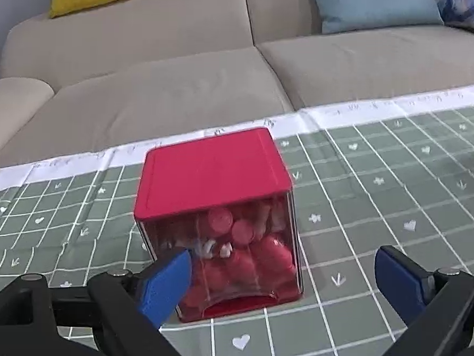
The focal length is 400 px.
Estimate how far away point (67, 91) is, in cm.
114.3
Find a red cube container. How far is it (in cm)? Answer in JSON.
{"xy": [217, 196], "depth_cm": 28.1}
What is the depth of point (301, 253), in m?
0.392
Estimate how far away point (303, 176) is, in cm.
52.2
